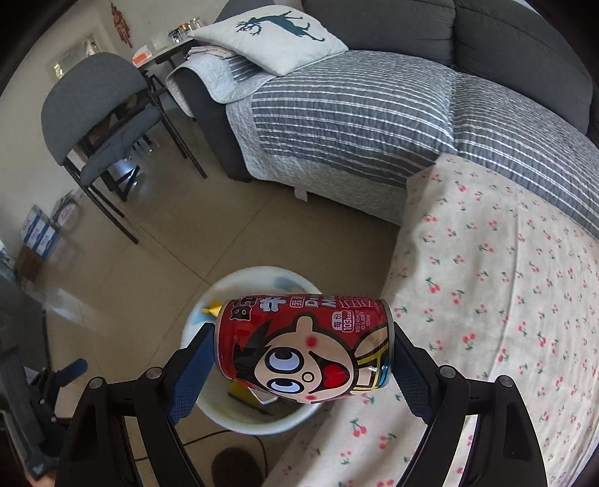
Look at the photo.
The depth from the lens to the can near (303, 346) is 89 millimetres.
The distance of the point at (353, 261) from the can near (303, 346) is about 517 millimetres.
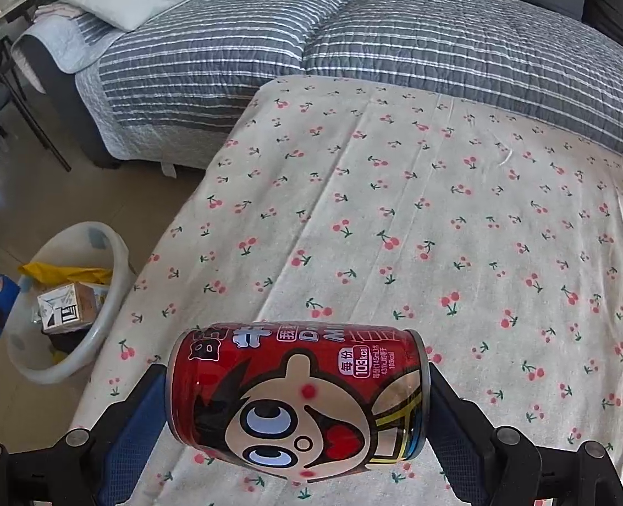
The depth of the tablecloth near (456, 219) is 255 millimetres.
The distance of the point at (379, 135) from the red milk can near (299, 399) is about 288 millimetres.
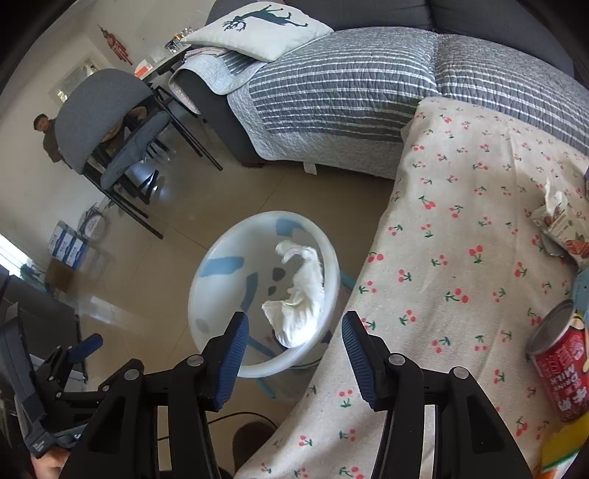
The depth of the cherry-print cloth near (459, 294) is 136 millimetres.
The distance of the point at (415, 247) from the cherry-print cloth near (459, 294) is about 55 millimetres.
